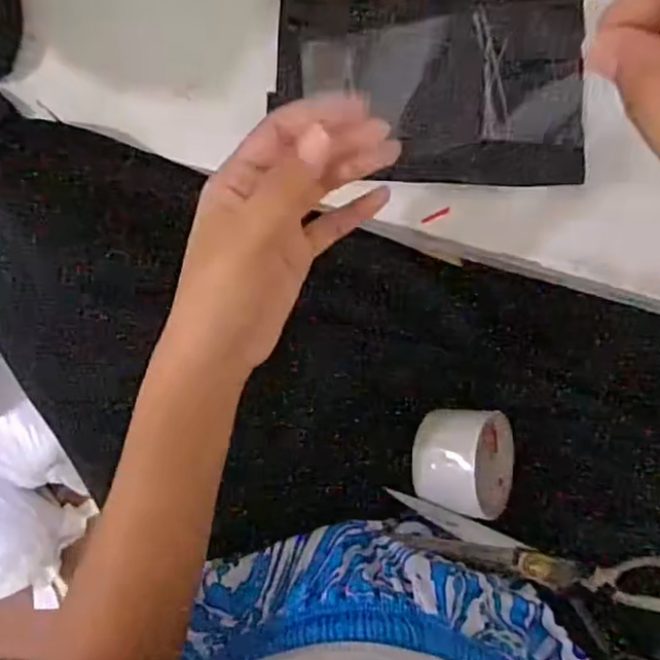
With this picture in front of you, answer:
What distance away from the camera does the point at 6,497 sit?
1216 millimetres

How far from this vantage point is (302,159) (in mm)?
276

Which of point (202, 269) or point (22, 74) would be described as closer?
point (202, 269)

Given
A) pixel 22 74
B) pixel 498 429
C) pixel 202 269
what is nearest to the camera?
pixel 202 269

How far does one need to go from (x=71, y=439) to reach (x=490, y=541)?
0.30 meters

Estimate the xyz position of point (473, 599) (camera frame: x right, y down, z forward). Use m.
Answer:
(0.091, 0.171, 0.410)

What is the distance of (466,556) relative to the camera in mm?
466

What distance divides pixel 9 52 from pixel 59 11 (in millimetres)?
39

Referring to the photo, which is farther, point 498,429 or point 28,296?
point 498,429

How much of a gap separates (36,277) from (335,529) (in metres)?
0.26

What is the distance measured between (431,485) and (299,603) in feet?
0.41

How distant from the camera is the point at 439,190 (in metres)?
0.46

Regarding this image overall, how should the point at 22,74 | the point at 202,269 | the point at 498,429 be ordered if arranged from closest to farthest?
the point at 202,269 → the point at 22,74 → the point at 498,429

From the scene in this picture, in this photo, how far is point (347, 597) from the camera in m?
0.41

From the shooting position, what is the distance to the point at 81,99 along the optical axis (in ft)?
1.45

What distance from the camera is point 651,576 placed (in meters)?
0.46

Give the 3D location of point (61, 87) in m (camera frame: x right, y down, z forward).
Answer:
(-0.168, -0.149, 0.441)

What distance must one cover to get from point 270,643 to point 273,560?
5.1 cm

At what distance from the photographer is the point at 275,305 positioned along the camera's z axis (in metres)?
0.33

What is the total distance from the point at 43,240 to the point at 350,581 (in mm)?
296

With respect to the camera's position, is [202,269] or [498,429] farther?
[498,429]

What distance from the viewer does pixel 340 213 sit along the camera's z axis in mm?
363

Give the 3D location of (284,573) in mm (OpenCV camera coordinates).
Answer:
(-30, 159, 424)
